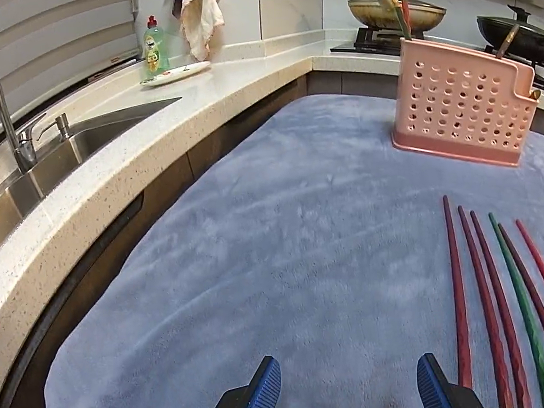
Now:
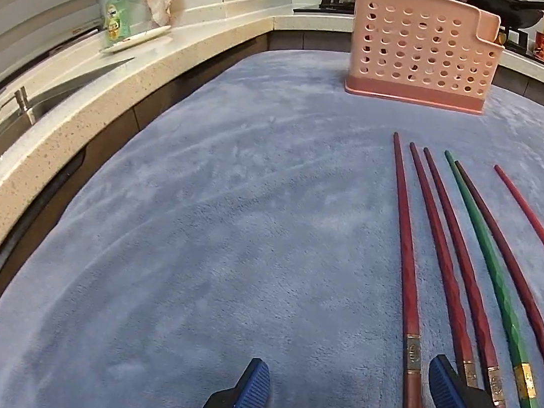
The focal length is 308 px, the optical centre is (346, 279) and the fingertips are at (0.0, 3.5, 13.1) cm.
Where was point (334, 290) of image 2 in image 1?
[403, 353]
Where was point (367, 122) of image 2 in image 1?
[418, 184]
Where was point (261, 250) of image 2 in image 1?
[338, 316]
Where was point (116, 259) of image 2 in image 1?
[197, 316]
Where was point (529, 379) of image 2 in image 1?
out of view
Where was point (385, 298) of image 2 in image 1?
[444, 359]
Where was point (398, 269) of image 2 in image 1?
[454, 333]
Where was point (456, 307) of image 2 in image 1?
[500, 364]
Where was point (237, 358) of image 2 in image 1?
out of view
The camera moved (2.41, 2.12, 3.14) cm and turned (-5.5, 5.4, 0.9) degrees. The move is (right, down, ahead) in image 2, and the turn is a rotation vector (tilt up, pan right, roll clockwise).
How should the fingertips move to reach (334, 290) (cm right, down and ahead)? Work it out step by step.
Same point in image 1: (403, 353)
Lens distortion: small
With the camera's turn undone = (403, 353) rotated by (5.5, -5.4, -0.9) degrees = (374, 321)
Disparity in x = 374 - 334 = 40 px
Pixels from centre = 374 - 346 = 28 px
Depth = (focal length * move right - pixels from centre * move ahead) / disparity = (308 * 2.41 - 28 * 3.14) / 40 = (742.28 - 87.92) / 40 = 654.36 / 40 = 16.4 cm
Right of the camera = (x - centre x) * depth / focal length = (334 - 346) * 16.4 / 308 = -0.6 cm
Down from the camera = (y - centre y) * depth / focal length = (290 - 279) * 16.4 / 308 = 0.6 cm
Offset = (right, down, depth) - fingertips = (-0.6, 0.6, 16.4) - (0.0, 3.5, 13.1) = (-0.6, -2.9, 3.3) cm
Would the fingertips close on that exact spot? no
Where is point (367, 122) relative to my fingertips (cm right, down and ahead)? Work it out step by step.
Same point in image 1: (418, 184)
Lens distortion: too large to triangulate
Estimated depth ~ 27.4 cm
Right of the camera ~ 2.1 cm
Down from the camera ~ -15.4 cm
Offset = (right, down, depth) - fingertips = (2.1, -15.4, 27.4) - (0.0, 3.5, 13.1) = (2.1, -18.9, 14.3) cm
Would the fingertips close on that exact spot? no
